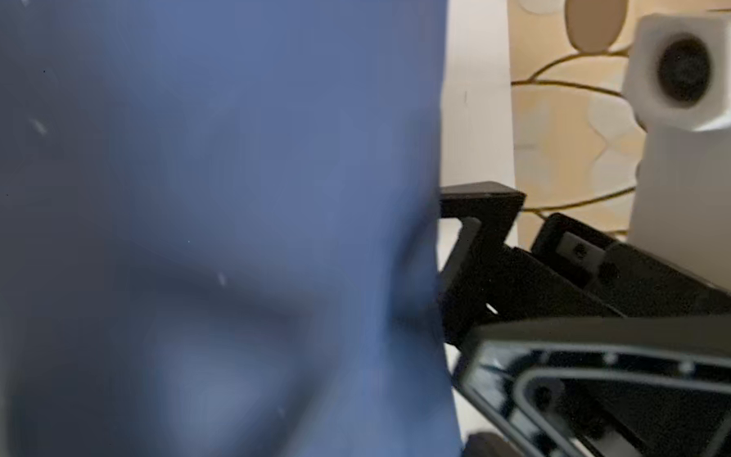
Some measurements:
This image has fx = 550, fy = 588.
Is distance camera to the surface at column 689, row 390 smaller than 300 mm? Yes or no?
Yes.
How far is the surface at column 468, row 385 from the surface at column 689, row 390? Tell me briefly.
They're about 63 mm apart.
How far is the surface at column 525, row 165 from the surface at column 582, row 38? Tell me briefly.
Looks like 148 mm.
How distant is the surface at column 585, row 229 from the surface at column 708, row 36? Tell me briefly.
Somewhere around 76 mm.
